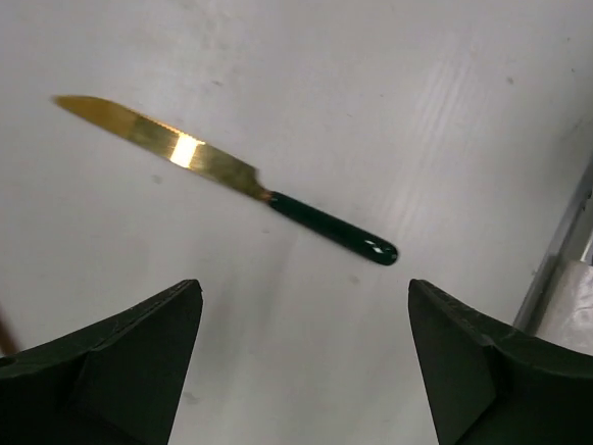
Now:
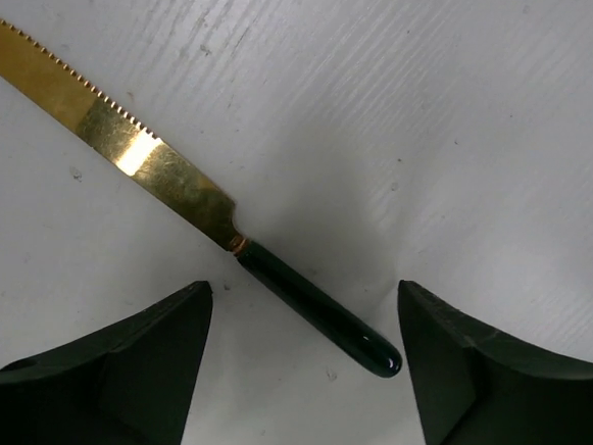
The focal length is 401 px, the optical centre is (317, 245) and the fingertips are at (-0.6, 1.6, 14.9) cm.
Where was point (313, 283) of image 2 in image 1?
[323, 211]
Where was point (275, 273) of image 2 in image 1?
[296, 208]
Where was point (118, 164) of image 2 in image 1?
[172, 160]
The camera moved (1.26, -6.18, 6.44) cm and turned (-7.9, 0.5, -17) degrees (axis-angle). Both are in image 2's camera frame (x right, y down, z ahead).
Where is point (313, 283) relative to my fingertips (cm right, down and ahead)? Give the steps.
Same point in image 1: (323, 211)
Lens distortion: small
With the camera's turn undone = (323, 211) rotated by (7.9, -0.5, 17) degrees = (338, 158)
Shift in y = 158 - 283 = -125 px
Pixels from centre = 158 - 245 = -87 px
Depth = (focal length * move down - pixels from centre * move ahead) / shift = (401 * (-6.18) - (-87) * 6.44) / (-125) = (-2478.18 - (-560.28)) / (-125) = -1917.9 / (-125) = 15.3 cm
Right of the camera = (x - centre x) * depth / focal length = (313 - 317) * 15.3 / 401 = -0.2 cm
Down from the camera = (y - centre y) * depth / focal length = (283 - 245) * 15.3 / 401 = 1.4 cm
From the fingertips = (right, down, depth) - fingertips = (-0.2, 1.4, 15.3) - (-0.6, 1.6, 14.9) = (0.4, -0.2, 0.4) cm
Would closing now pinch that exact spot? yes
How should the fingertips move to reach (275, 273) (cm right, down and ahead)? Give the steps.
Same point in image 1: (296, 208)
Lens distortion: small
With the camera's turn undone = (296, 208) rotated by (7.9, -0.5, 17) degrees = (312, 147)
Shift in y = 147 - 273 = -126 px
Pixels from centre = 147 - 245 = -98 px
Depth = (focal length * move down - pixels from centre * move ahead) / shift = (401 * (-6.18) - (-98) * 6.44) / (-126) = (-2478.18 - (-631.12)) / (-126) = -1847.06 / (-126) = 14.7 cm
Right of the camera = (x - centre x) * depth / focal length = (275 - 317) * 14.7 / 401 = -1.5 cm
Down from the camera = (y - centre y) * depth / focal length = (273 - 245) * 14.7 / 401 = 1.0 cm
From the fingertips = (right, down, depth) - fingertips = (-1.5, 1.0, 14.7) - (-0.6, 1.6, 14.9) = (-0.9, -0.6, -0.2) cm
Would closing now pinch that exact spot? yes
